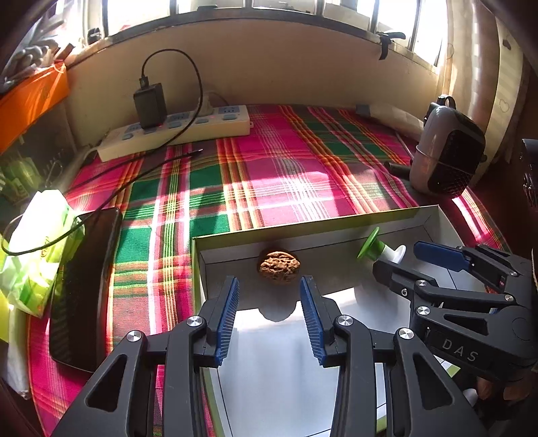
On a mirror-reversed display of this view, which side of the black charger would the brown walnut show up on, right or left?
Answer: left
For the quickest grab of the white power strip, should the gripper parked at the right or left edge of the picture be used?
Answer: left
If I add a logo on one half, which half makes it overlap the black charger, right or left?
Answer: left
If a marble started at the white power strip and rolled straight toward the right edge of the photo, would it cross the photo's centre line?
Answer: yes
